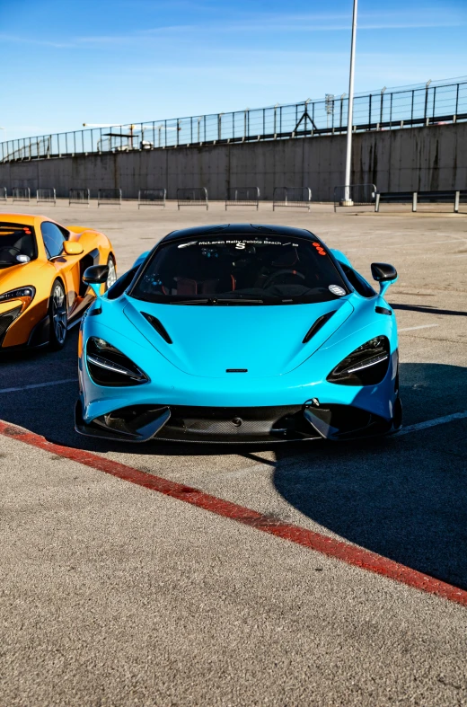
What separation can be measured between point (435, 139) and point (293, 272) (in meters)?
44.3

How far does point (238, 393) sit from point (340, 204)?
40.8 metres

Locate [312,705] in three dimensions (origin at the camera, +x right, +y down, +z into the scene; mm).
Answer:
(238, 1053, 2494)

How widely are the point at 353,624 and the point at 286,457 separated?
197cm

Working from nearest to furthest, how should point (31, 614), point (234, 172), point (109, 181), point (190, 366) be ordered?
point (31, 614) → point (190, 366) → point (234, 172) → point (109, 181)

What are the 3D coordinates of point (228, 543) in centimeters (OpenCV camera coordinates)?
(-2, 84, 367)

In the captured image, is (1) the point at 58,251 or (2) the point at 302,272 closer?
(2) the point at 302,272

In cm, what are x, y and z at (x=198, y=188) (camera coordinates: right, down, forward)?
(-265, -1267, 6391)

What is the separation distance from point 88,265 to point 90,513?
5.82 m

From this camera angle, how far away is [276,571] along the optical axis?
11.1 feet

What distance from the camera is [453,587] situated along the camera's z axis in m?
3.26

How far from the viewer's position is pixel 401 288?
12.6 metres

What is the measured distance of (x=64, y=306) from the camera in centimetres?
837

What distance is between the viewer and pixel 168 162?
219 ft

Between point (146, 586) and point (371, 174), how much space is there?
50.4 metres

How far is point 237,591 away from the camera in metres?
3.23

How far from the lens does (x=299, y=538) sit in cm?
373

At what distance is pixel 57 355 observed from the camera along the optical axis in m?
8.02

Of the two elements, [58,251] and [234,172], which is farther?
[234,172]

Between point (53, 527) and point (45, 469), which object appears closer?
point (53, 527)

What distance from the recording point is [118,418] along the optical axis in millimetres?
4777

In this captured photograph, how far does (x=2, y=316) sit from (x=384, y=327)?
12.3 feet

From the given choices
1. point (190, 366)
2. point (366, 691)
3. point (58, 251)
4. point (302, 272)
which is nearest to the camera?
point (366, 691)
